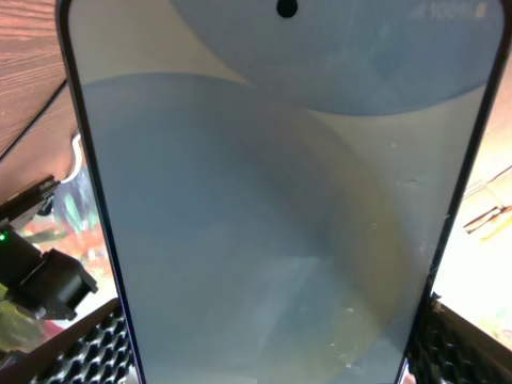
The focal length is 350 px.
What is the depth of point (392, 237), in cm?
7.3
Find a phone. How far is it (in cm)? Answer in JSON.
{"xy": [282, 115], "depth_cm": 6.2}
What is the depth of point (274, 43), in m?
0.057
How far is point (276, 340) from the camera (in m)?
0.087
